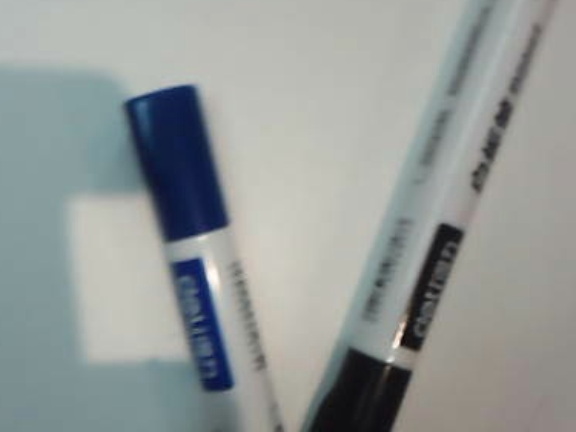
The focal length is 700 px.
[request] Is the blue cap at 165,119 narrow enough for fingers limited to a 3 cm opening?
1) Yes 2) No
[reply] 1
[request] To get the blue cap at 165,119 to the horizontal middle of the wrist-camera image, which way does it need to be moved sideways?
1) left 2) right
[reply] 2
